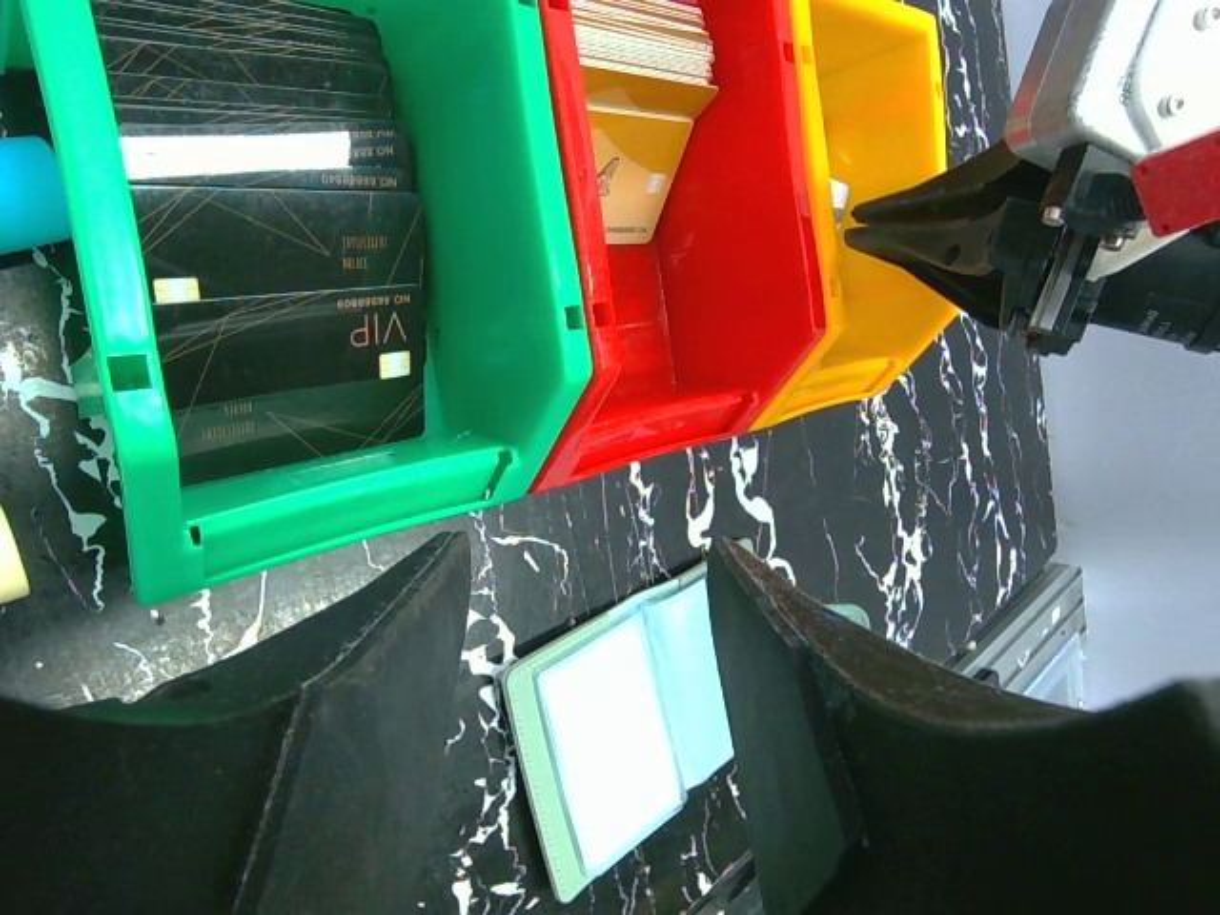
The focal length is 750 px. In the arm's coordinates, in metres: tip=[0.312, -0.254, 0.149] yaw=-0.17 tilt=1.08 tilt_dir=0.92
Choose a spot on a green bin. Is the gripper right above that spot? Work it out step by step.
Green bin: pixel (509, 366)
Spot straight below the gripper: (376, 530)
Error right in the image ≈ 0.032 m
Error up in the image ≈ 0.049 m
Image right, in the arm's axes = (cos(yaw), sin(yaw)) = (cos(-0.17), sin(-0.17)) = (0.986, -0.169)
Image up, in the arm's axes = (-sin(yaw), cos(yaw)) = (0.169, 0.986)
Move = error right * image right + error up * image up = 0.032 * (0.986, -0.169) + 0.049 * (0.169, 0.986) = (0.040, 0.043) m
Target = tip + move = (0.312, -0.254) + (0.040, 0.043) = (0.352, -0.211) m
Distance to move = sqrt(0.040^2 + 0.043^2) = 0.059 m
Lined up (within 0.02 m)? 0.059 >= 0.02, so no
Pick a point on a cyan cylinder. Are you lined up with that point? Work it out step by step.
Cyan cylinder: pixel (31, 185)
Spot straight below the gripper: (376, 530)
Error right in the image ≈ -0.085 m
Error up in the image ≈ 0.085 m
Image right, in the arm's axes = (cos(yaw), sin(yaw)) = (cos(-0.17), sin(-0.17)) = (0.986, -0.169)
Image up, in the arm's axes = (-sin(yaw), cos(yaw)) = (0.169, 0.986)
Move = error right * image right + error up * image up = -0.085 * (0.986, -0.169) + 0.085 * (0.169, 0.986) = (-0.069, 0.098) m
Target = tip + move = (0.312, -0.254) + (-0.069, 0.098) = (0.243, -0.156) m
Distance to move = sqrt((-0.069)^2 + 0.098^2) = 0.120 m
Lined up (within 0.02 m)? 0.120 >= 0.02, so no
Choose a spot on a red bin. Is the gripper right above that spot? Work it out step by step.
Red bin: pixel (706, 315)
Spot straight below the gripper: (376, 530)
Error right in the image ≈ 0.150 m
Error up in the image ≈ 0.088 m
Image right, in the arm's axes = (cos(yaw), sin(yaw)) = (cos(-0.17), sin(-0.17)) = (0.986, -0.169)
Image up, in the arm's axes = (-sin(yaw), cos(yaw)) = (0.169, 0.986)
Move = error right * image right + error up * image up = 0.150 * (0.986, -0.169) + 0.088 * (0.169, 0.986) = (0.163, 0.061) m
Target = tip + move = (0.312, -0.254) + (0.163, 0.061) = (0.475, -0.193) m
Distance to move = sqrt(0.163^2 + 0.061^2) = 0.174 m
Lined up (within 0.02 m)? 0.174 >= 0.02, so no
